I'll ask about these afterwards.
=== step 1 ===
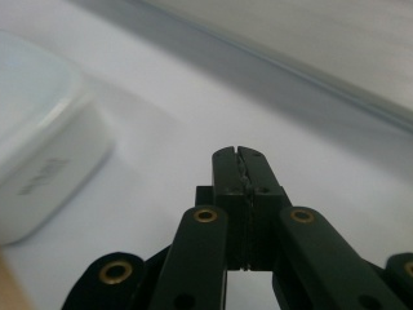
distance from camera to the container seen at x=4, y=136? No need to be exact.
about 14 cm

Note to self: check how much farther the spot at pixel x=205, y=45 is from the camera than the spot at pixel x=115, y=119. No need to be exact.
about 4 cm

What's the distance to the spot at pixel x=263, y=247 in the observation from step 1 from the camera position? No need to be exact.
about 8 cm

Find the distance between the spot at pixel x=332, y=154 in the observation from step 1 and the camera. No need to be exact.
about 19 cm

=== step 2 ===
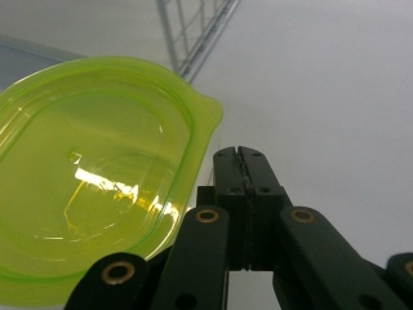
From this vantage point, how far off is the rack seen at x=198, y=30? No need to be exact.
about 22 cm

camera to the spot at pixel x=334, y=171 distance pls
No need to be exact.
about 17 cm

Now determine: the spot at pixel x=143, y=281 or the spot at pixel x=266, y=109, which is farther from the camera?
the spot at pixel x=266, y=109

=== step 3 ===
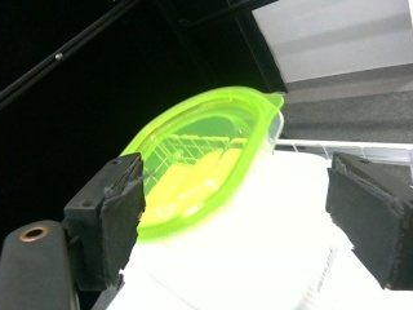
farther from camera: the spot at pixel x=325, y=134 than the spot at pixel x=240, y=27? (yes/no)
yes

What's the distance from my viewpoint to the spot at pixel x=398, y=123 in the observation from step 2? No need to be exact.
about 18 cm

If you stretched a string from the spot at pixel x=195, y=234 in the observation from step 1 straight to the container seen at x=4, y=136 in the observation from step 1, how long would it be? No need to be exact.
about 13 cm

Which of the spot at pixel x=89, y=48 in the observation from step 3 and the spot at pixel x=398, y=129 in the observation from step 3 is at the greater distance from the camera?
the spot at pixel x=398, y=129 in the observation from step 3

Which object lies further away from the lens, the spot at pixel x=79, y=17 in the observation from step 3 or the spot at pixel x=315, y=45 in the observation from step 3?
the spot at pixel x=315, y=45 in the observation from step 3

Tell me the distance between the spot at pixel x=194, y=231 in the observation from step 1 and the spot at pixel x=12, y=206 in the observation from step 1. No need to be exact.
about 13 cm

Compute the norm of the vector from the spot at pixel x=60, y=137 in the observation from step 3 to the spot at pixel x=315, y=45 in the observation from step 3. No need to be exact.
about 142 cm

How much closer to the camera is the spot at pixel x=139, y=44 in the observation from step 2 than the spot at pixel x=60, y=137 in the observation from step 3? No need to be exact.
83 cm

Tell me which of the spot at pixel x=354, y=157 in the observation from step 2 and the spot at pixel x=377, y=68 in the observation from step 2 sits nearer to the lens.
the spot at pixel x=354, y=157 in the observation from step 2

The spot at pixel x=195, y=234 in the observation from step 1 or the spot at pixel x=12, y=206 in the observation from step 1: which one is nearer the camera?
the spot at pixel x=195, y=234 in the observation from step 1

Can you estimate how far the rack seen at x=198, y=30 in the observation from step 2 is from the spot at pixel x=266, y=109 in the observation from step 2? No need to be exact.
about 8 cm

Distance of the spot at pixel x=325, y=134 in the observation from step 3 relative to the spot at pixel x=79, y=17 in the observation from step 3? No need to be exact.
about 122 cm

